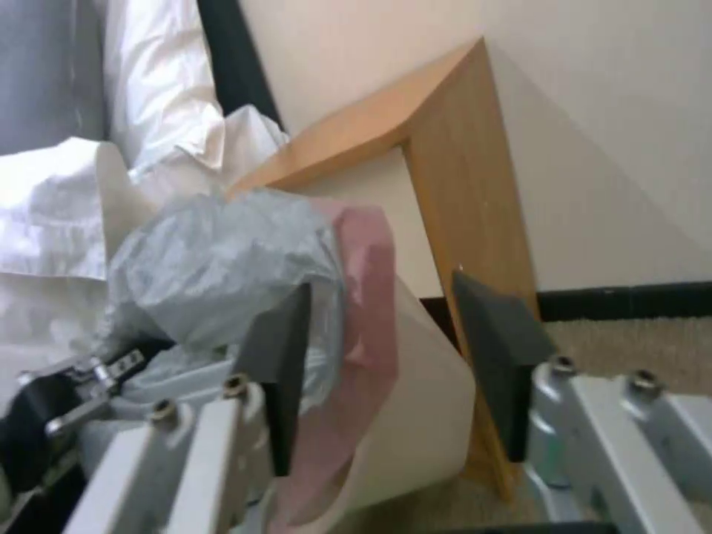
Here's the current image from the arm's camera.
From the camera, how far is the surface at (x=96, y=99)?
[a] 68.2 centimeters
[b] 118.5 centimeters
[a] 68.2 centimeters
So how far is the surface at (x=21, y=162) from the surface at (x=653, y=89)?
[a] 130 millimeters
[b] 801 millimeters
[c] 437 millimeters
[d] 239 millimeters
[b] 801 millimeters
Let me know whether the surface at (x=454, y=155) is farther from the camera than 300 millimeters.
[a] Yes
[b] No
[a] Yes
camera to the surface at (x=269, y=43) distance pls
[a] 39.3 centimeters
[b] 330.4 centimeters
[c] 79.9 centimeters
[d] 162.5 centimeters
[c] 79.9 centimeters
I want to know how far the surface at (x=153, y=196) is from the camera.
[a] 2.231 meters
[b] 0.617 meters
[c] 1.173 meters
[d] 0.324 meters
[b] 0.617 meters
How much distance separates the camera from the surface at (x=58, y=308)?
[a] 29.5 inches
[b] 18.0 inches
[b] 18.0 inches
